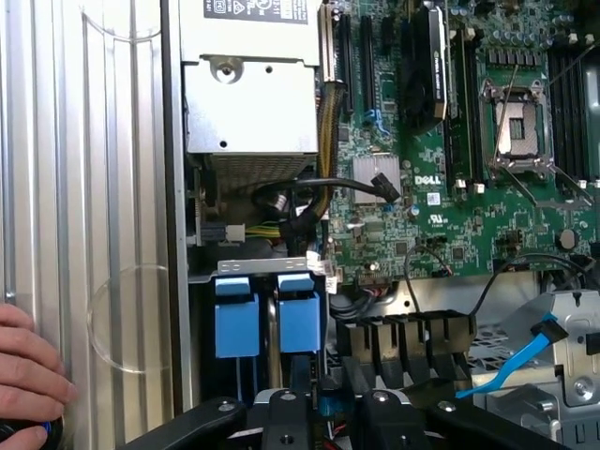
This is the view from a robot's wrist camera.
1. Along the viewing direction, how far away is the spot at (446, 178)?
A. 16.5 centimetres
B. 35.7 centimetres
C. 77.4 centimetres
B
2. Along the viewing direction, how far away is the spot at (73, 223)?
A. 15.7 centimetres
B. 132.6 centimetres
C. 32.0 centimetres
D. 65.1 centimetres
C
3. Along the viewing direction, how far away is the spot at (108, 298)?
A. 64.0 centimetres
B. 32.2 centimetres
B
4. Along the viewing direction, how far away is the spot at (26, 152)?
A. 64.4 centimetres
B. 15.4 centimetres
C. 31.5 centimetres
C
5. Along the viewing direction, how far away is the spot at (131, 32)?
A. 33.3 centimetres
B. 69.0 centimetres
A
6. Along the viewing direction, how far away is the spot at (540, 196)?
A. 128.6 centimetres
B. 69.5 centimetres
C. 237.8 centimetres
D. 37.6 centimetres
D
